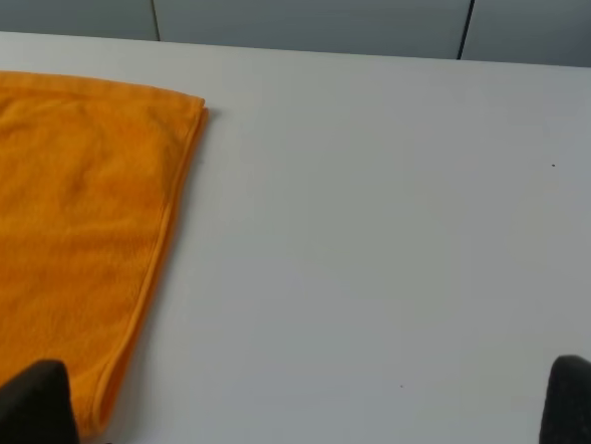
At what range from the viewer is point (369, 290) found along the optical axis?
439 millimetres

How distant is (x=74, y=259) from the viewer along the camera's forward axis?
43.5cm

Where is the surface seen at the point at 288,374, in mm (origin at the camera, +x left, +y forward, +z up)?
(5, 394, -98)

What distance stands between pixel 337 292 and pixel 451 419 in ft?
0.36

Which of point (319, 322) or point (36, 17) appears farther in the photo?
point (36, 17)

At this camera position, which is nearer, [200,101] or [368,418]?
[368,418]

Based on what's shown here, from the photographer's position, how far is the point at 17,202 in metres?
0.47

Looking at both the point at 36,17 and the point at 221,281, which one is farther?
the point at 36,17

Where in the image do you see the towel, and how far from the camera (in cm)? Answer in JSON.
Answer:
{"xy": [60, 230], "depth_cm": 45.1}

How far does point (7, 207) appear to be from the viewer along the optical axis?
0.47m

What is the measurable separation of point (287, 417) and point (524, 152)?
32.2 cm

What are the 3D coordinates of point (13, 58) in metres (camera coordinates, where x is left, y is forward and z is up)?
(0.280, 0.609, 0.162)

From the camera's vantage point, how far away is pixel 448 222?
0.49m

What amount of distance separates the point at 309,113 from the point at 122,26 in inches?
12.33

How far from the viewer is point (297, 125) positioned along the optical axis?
21.67 inches

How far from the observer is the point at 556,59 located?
2.396 feet

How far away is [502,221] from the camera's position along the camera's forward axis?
0.49m

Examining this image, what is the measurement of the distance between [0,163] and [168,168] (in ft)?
0.45
